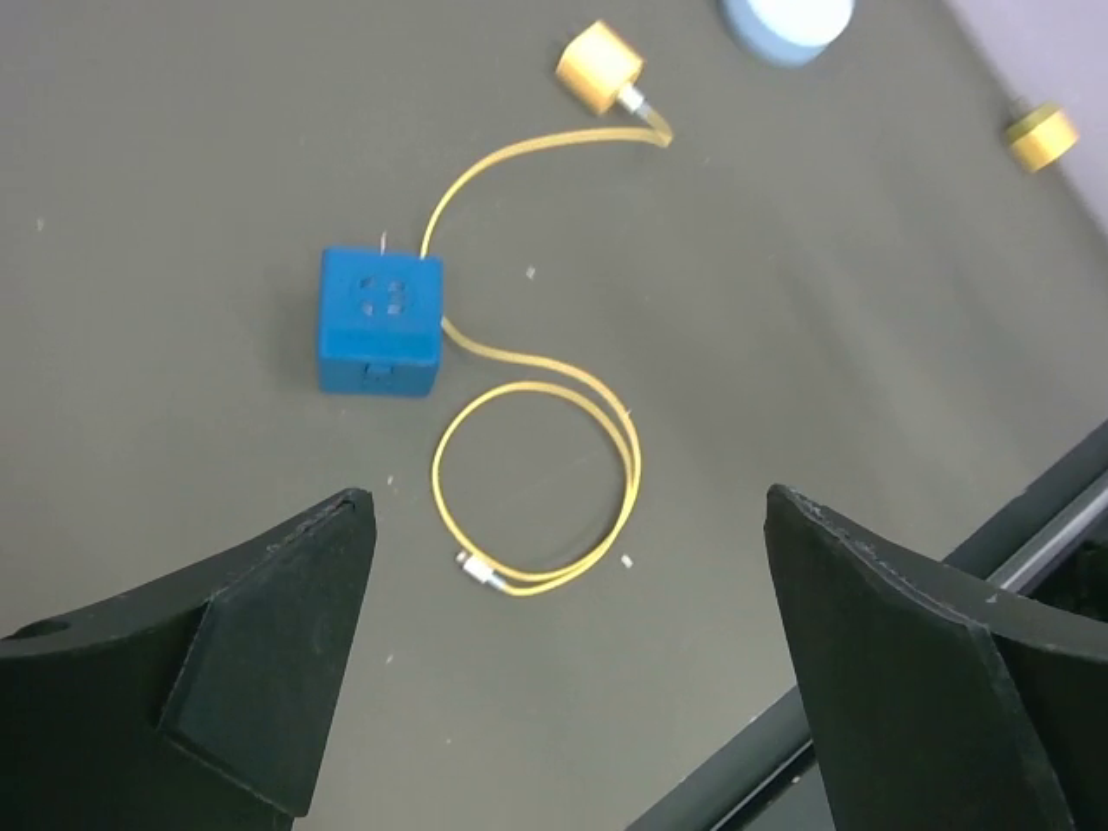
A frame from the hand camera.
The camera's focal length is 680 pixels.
Query: For the yellow charger block seen at (598, 64), is its width over 2 cm?
Result: Yes
Query: Could you tell me whether the blue cube socket would fit into a gap 9.9 cm wide?
Result: Yes
Query: Which sits further from the lens, the yellow charger block seen at (598, 64) or the blue cube socket?
Result: The yellow charger block
Query: Quick check: how far is the yellow charger block seen at (598, 64) from the blue cube socket seen at (378, 341)? [centimeters]
Result: About 26.2 cm
